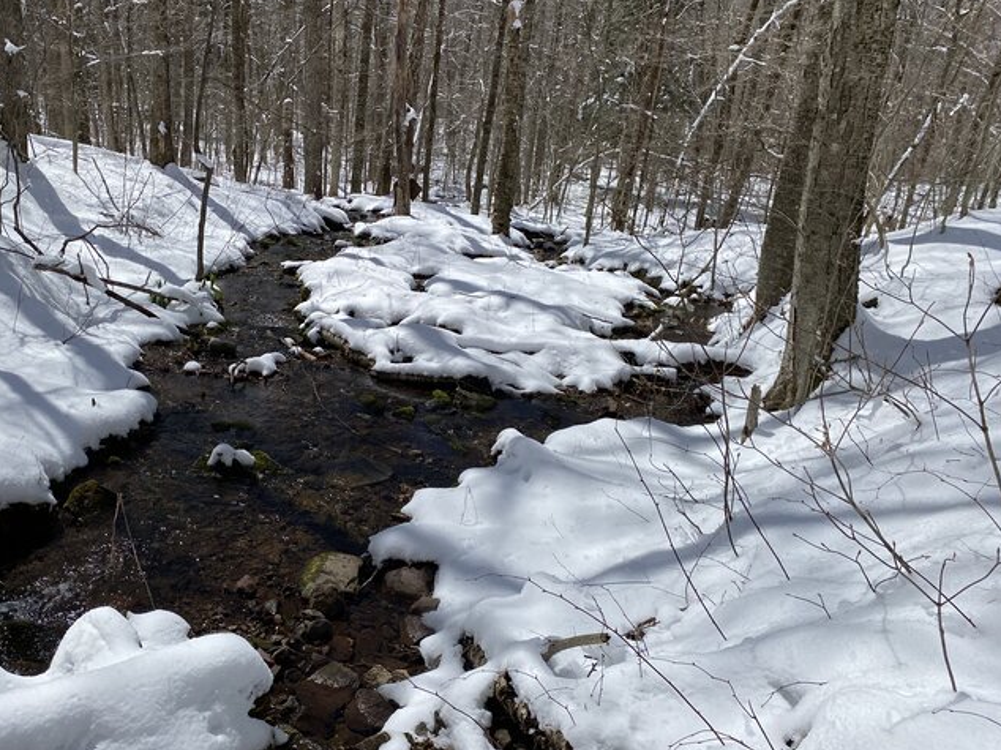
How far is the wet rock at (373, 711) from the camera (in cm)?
340.4
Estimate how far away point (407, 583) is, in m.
4.387
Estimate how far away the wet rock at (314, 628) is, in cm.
392.4
